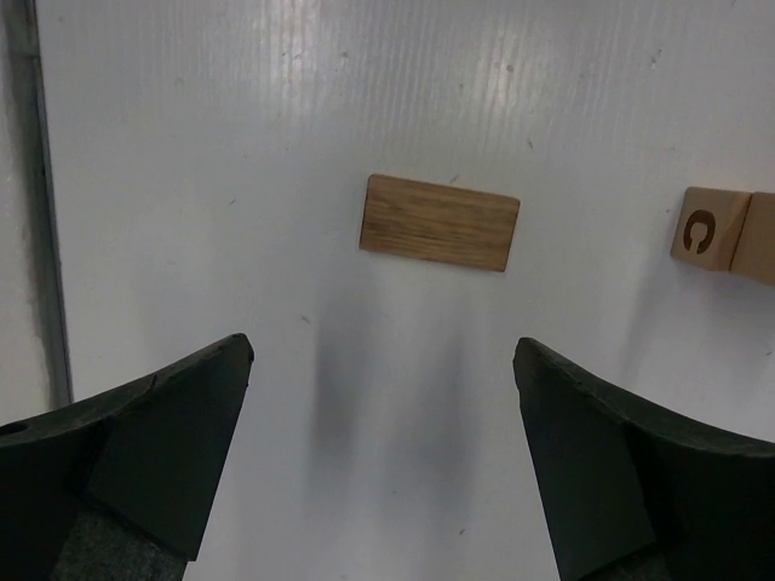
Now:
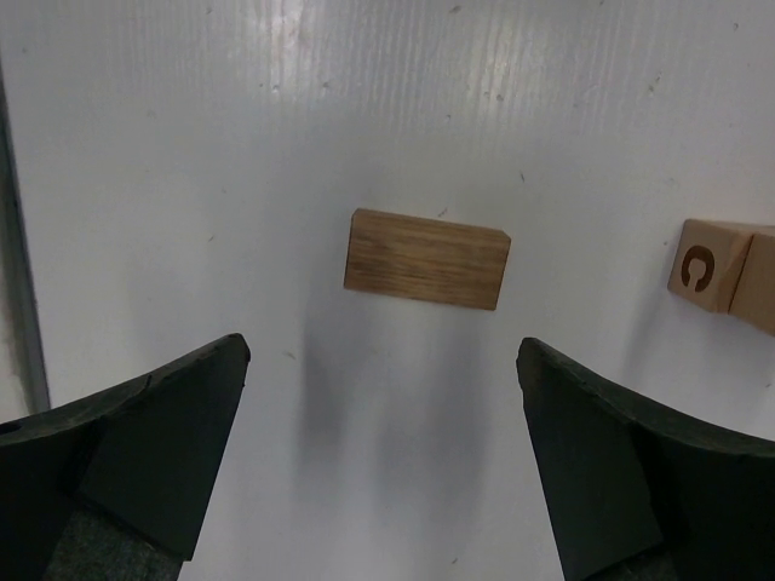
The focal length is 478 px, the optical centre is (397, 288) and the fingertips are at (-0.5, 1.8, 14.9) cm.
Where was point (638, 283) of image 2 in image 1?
[642, 250]
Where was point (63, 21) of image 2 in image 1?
out of view
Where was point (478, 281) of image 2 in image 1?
[489, 243]
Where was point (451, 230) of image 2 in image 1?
[462, 192]
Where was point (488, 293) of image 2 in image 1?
[498, 255]
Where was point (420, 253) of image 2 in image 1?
[433, 214]
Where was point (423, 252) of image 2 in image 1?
[436, 213]
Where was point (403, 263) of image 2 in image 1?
[416, 224]
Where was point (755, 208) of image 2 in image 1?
[754, 174]
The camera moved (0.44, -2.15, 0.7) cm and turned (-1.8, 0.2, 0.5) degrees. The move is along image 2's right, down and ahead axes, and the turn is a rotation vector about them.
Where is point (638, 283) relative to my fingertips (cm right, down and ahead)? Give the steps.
Match in image 1: (642, 250)
Lens distortion: small
Corrected for the turn = (642, 250) rotated by (1.8, -0.2, -0.5) degrees = (640, 233)
Parallax in y = 233 - 283 = -50 px
Pixels from centre = 233 - 288 = -55 px
Depth = (focal length * move down - pixels from centre * move ahead) / parallax = (478 * (-2.15) - (-55) * 0.7) / (-50) = (-1027.7 - (-38.5)) / (-50) = -989.2 / (-50) = 19.8 cm
Right of the camera = (x - centre x) * depth / focal length = (638 - 397) * 19.8 / 478 = 10.0 cm
Down from the camera = (y - centre y) * depth / focal length = (283 - 288) * 19.8 / 478 = -0.2 cm
Offset = (right, down, depth) - fingertips = (10.0, -0.2, 19.8) - (-0.5, 1.8, 14.9) = (10.5, -2.0, 4.9) cm
Would the fingertips close on that exact spot? no
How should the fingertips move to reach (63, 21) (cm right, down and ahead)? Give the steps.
Match in image 1: out of view, so can't triangulate
Estimated depth ≈ 16.8 cm
Right of the camera ≈ -11.9 cm
Down from the camera ≈ -9.5 cm
Offset = (right, down, depth) - fingertips = (-11.9, -9.5, 16.8) - (-0.5, 1.8, 14.9) = (-11.4, -11.3, 1.9) cm
Would the fingertips close on that exact spot? no
